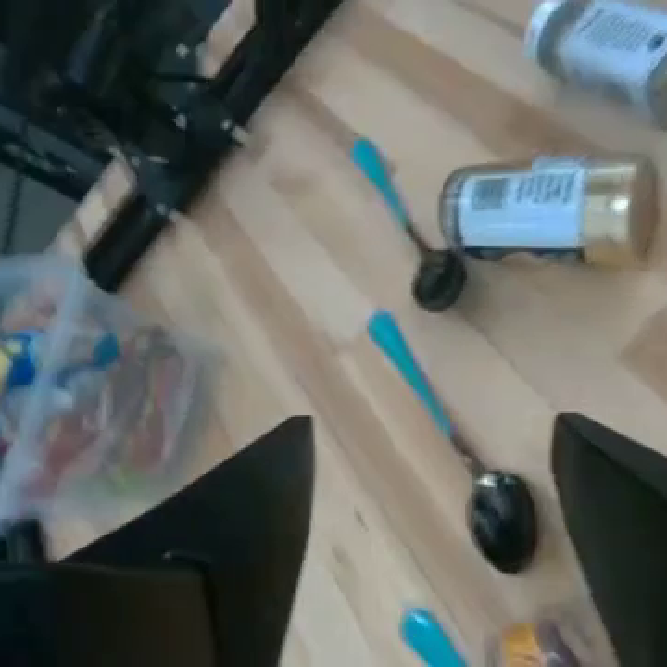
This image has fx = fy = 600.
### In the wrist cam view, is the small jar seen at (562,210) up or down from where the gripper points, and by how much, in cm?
Estimate: 1.2 cm up.

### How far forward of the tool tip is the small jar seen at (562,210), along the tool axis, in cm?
About 21.7 cm, forward only.

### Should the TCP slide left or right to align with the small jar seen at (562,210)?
Going by the photo, right.

